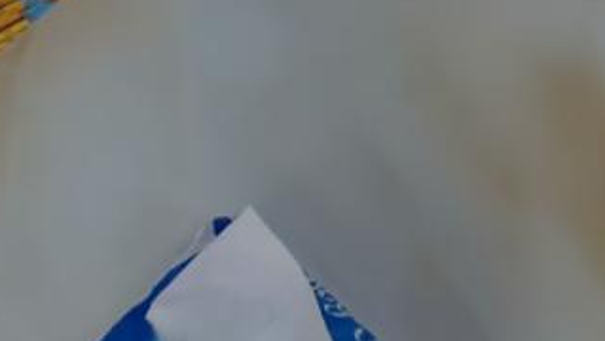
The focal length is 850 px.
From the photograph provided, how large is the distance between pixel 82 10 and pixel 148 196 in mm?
95

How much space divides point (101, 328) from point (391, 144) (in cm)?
15.6

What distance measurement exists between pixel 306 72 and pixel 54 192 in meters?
0.130

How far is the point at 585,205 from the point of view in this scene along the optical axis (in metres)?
0.353

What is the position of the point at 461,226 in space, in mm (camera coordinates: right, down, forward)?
(68, 24, 363)

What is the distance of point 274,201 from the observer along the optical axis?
15.08 inches

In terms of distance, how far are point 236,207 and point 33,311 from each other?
0.107 meters

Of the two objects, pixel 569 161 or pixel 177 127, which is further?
pixel 177 127

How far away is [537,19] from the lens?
14.35 inches

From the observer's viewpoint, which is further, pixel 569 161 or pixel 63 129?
pixel 63 129

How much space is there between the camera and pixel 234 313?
32.8cm

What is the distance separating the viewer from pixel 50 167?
1.342 ft

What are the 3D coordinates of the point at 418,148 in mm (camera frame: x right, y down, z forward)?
(50, -10, 371)

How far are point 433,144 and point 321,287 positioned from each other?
0.260 ft

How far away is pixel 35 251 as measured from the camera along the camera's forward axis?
0.406 metres

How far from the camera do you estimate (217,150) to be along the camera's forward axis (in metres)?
0.392

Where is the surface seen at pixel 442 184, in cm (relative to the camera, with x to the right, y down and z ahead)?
(6.1, 0.6, 36.7)

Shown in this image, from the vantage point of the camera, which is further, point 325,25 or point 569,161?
point 325,25

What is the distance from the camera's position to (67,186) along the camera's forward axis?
1.333 ft

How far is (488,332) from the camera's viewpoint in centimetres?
35.6

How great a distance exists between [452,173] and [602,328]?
90 mm
